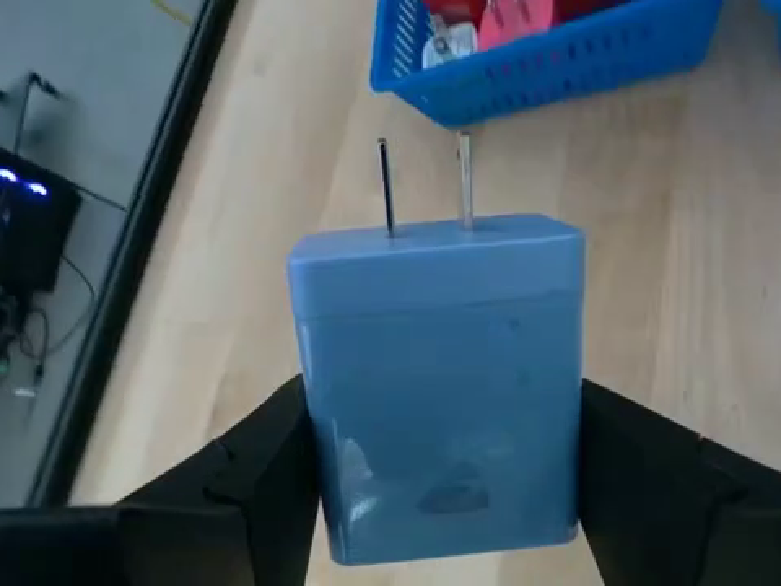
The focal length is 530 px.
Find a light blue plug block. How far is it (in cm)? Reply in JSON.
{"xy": [436, 375], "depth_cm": 7.8}
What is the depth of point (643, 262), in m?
0.219
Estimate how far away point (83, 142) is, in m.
2.346
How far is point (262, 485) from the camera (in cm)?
6.6
